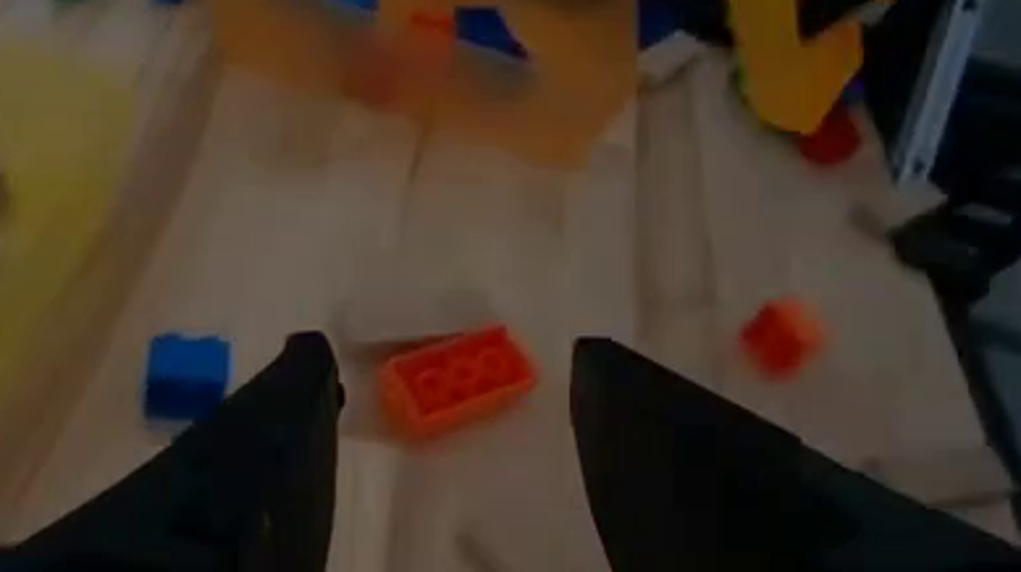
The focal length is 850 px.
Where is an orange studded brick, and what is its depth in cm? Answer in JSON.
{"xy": [458, 379], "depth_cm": 38.0}
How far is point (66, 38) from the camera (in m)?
0.493
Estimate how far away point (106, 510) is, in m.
0.062
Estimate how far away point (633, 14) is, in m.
0.529
